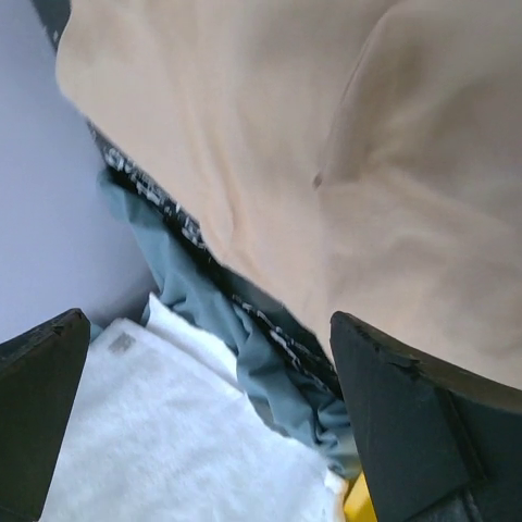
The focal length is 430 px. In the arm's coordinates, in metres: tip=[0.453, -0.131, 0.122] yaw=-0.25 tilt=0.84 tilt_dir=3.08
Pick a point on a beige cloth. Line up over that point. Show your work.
Beige cloth: pixel (359, 149)
Going straight down, the gripper lands at: (381, 180)
Error right in the image ~ -0.015 m
Error up in the image ~ 0.009 m
Image right, in the arm's axes = (cos(yaw), sin(yaw)) = (cos(-0.25), sin(-0.25)) = (0.969, -0.247)
Image up, in the arm's axes = (-sin(yaw), cos(yaw)) = (0.247, 0.969)
Move = error right * image right + error up * image up = -0.015 * (0.969, -0.247) + 0.009 * (0.247, 0.969) = (-0.012, 0.012) m
Goal = tip + move = (0.453, -0.131) + (-0.012, 0.012) = (0.441, -0.119) m
Length of the move = sqrt((-0.012)**2 + 0.012**2) = 0.017 m
Lined up before the move (within 0.02 m)? 0.017 < 0.02, so yes
